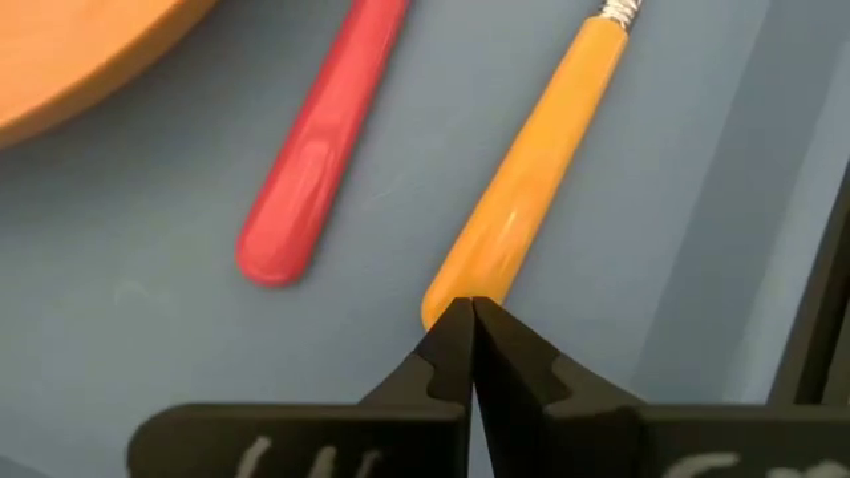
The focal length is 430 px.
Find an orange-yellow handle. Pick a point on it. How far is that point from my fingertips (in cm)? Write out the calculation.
Where the fingertips would meet: pixel (467, 313), depth ≈ 10.9 cm
Orange-yellow handle: pixel (480, 270), depth ≈ 10.4 cm
Forward = object depth − fingertip depth = 10.4 − 10.9 = -0.5 cm
Right of the fingertips ≈ 0.3 cm
Down from the fingertips ≈ -1.1 cm
Distance = √(forward² + right² + down²) = √((-0.5)² + 0.3² + (-1.1)²) = 1.2 cm
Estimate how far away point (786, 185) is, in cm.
10.7
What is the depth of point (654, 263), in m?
0.11
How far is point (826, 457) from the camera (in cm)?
3.5
